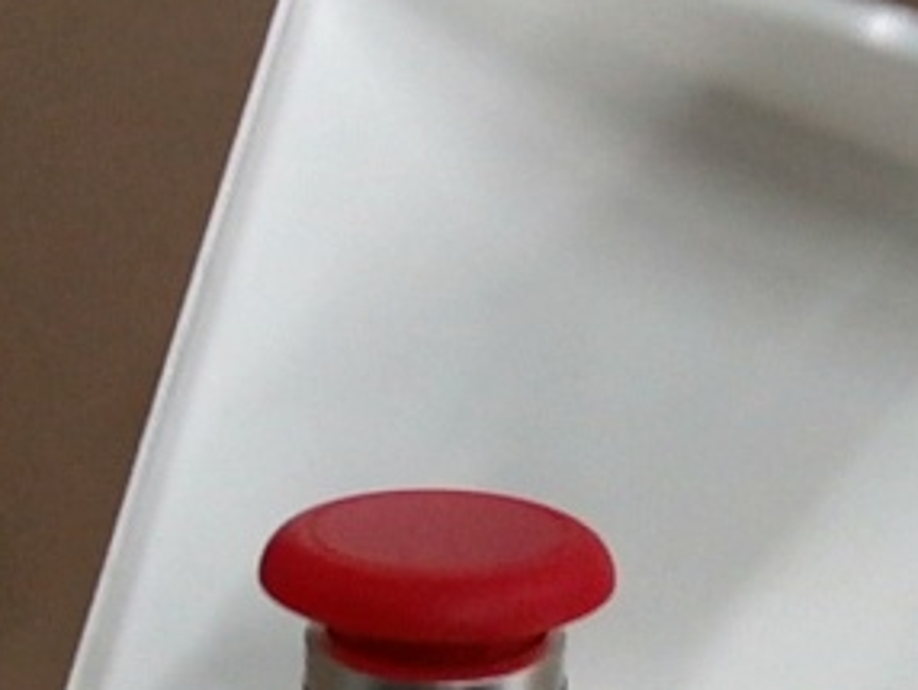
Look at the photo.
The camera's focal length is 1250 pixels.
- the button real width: 1.5 inches
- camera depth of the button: 5.2 inches
